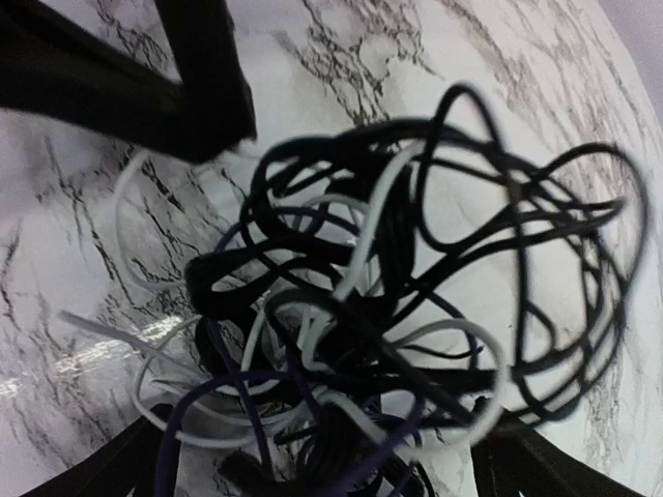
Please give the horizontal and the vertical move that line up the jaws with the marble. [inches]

Right 0.1 inches, up 3.7 inches

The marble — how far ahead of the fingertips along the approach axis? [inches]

Roughly 3.2 inches

